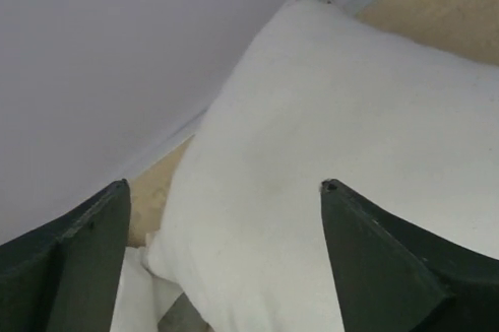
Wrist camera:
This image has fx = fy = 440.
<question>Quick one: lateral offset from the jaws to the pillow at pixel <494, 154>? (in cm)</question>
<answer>right: 14.6 cm</answer>
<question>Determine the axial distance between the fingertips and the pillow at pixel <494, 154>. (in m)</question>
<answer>0.068 m</answer>
